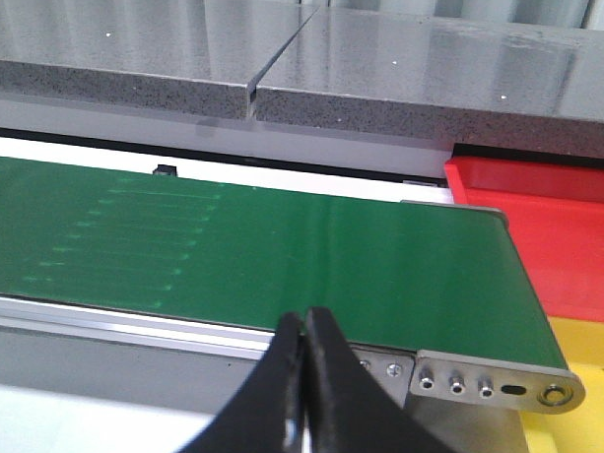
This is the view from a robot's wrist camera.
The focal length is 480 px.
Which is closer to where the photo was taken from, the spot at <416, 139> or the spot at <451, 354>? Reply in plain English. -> the spot at <451, 354>
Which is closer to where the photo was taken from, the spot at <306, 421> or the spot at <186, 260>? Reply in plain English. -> the spot at <306, 421>
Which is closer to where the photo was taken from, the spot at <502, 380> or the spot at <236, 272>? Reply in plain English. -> the spot at <502, 380>
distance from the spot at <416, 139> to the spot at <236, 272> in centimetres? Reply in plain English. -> Somewhere around 31.2 centimeters.
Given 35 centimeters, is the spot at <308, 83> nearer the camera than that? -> No.
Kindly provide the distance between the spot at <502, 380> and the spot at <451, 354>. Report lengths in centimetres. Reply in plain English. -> About 2.6 centimeters, straight-line.
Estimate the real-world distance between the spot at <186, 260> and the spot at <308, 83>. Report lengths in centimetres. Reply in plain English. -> ~30.3 centimeters
